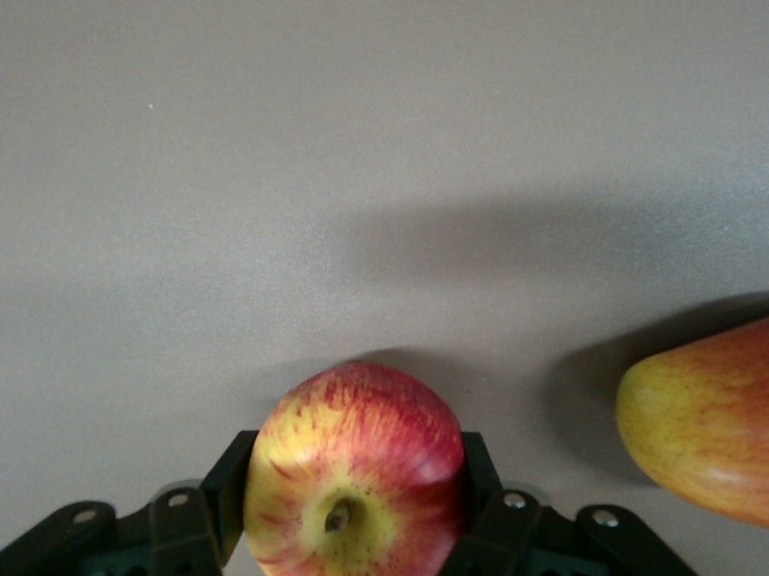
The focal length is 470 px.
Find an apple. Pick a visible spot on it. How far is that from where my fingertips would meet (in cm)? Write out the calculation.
Where the fingertips would meet: at (359, 469), depth ≈ 16.4 cm
Apple: at (356, 489), depth ≈ 12.6 cm
Ahead = object depth - fingertip depth = 12.6 - 16.4 = -3.8 cm
Right of the fingertips ≈ 0.2 cm
Down from the fingertips ≈ -0.9 cm
Total distance = √(ahead² + right² + down²) = √((-3.8)² + 0.2² + (-0.9)²) = 3.9 cm
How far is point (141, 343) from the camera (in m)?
0.19
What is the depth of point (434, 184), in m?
0.18
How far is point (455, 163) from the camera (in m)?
0.17
